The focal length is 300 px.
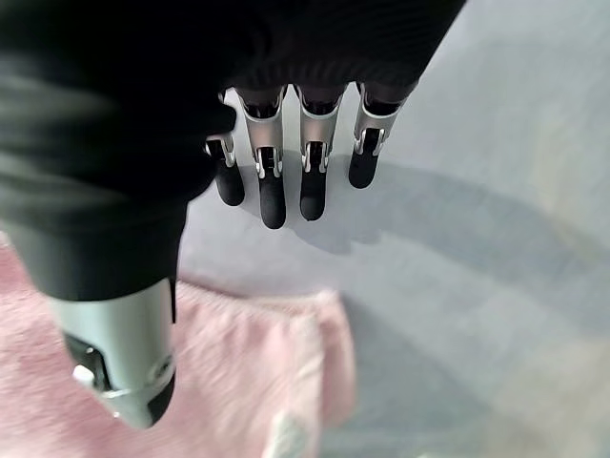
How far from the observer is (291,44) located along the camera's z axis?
72 mm

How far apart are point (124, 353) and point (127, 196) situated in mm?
37

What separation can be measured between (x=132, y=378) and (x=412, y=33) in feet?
0.365

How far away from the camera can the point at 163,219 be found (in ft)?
0.194

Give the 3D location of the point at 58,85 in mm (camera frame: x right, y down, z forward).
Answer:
(-33, -22, 43)

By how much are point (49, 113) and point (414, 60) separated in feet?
0.305

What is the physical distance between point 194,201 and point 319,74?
13.6 cm

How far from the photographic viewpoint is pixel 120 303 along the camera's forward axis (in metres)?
0.060

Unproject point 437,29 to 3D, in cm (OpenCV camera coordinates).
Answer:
(4.0, -5.8, 8.1)

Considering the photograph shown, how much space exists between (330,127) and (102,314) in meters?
0.121

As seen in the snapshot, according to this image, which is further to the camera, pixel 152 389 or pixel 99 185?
pixel 152 389

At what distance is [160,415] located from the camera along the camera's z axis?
86 mm

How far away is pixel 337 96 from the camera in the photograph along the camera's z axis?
11.7cm

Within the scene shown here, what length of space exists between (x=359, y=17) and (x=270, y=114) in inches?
2.53

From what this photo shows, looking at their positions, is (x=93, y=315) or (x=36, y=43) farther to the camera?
(x=93, y=315)

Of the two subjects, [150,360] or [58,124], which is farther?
[150,360]

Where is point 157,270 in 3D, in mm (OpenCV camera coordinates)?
(-28, 6, 64)

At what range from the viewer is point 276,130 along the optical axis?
0.458ft

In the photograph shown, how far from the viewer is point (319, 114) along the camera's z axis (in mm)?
133

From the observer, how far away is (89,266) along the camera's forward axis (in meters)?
0.055

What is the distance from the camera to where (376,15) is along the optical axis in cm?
7.2
